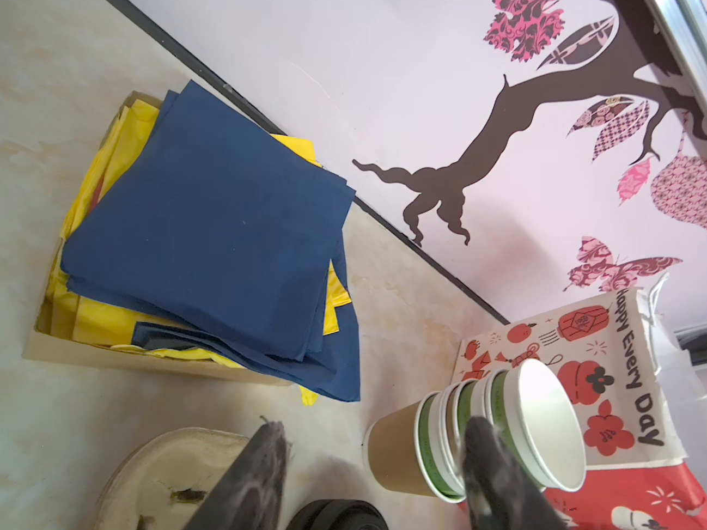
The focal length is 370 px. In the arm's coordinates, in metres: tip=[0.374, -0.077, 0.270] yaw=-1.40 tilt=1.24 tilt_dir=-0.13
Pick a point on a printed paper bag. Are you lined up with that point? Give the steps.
Printed paper bag: at (585, 339)
Going straight down, the gripper lands at: (134, 501)
Error right in the picture ≈ 0.393 m
Error up in the picture ≈ 0.153 m
Picture right, in the arm's axes = (cos(yaw), sin(yaw)) = (cos(-1.40), sin(-1.40)) = (0.170, -0.985)
Picture up, in the arm's axes = (-sin(yaw), cos(yaw)) = (0.985, 0.170)
Move = error right · picture right + error up · picture up = 0.393 · (0.170, -0.985) + 0.153 · (0.985, 0.170) = (0.218, -0.361) m
Goal = tip + move = (0.374, -0.077) + (0.218, -0.361) = (0.592, -0.438) m
Distance to move = √(0.218² + (-0.361)²) = 0.422 m
Lined up (within 0.02 m)? 0.422 ≥ 0.02, so no
